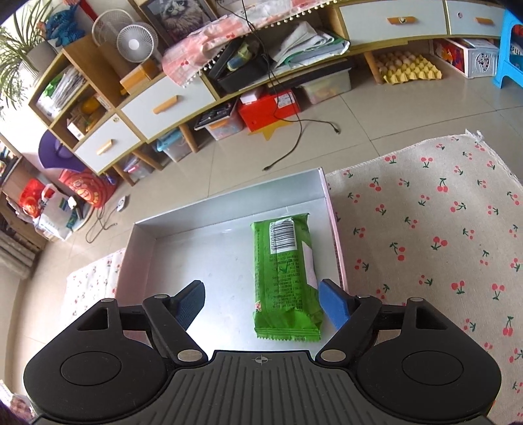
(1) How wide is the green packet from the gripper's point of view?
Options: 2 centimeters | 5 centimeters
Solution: 5 centimeters
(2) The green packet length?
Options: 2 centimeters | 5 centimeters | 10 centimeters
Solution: 10 centimeters
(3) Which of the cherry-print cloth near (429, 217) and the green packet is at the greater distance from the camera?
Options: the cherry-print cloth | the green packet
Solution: the cherry-print cloth
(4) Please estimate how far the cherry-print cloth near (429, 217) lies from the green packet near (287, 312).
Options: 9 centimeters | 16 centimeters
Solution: 16 centimeters
